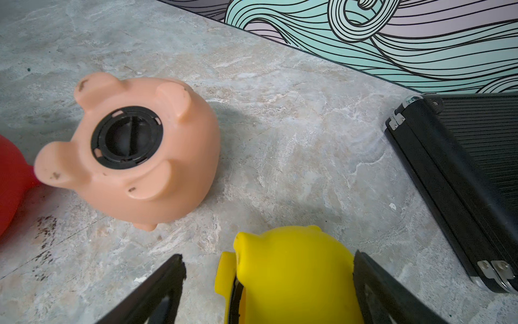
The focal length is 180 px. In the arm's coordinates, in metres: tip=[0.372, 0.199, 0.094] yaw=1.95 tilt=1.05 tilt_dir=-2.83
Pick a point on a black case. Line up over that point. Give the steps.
Black case: at (462, 173)
Where the gripper would land: (264, 263)
Gap right in the image ≈ 0.214 m
Gap up in the image ≈ 0.087 m
Image right, in the arm's axes = (cos(yaw), sin(yaw)) = (cos(1.95), sin(1.95)) = (-0.370, 0.929)
Image up, in the arm's axes = (-sin(yaw), cos(yaw)) = (-0.929, -0.370)
Move = gap right × image right + gap up × image up = 0.214 × (-0.370, 0.929) + 0.087 × (-0.929, -0.370) = (-0.160, 0.167) m
New position = tip + move = (0.372, 0.199) + (-0.160, 0.167) = (0.212, 0.366) m
Distance to move = √((-0.160)² + 0.167²) = 0.231 m
Lined up to begin with (within 0.02 m)? 0.231 ≥ 0.02, so no
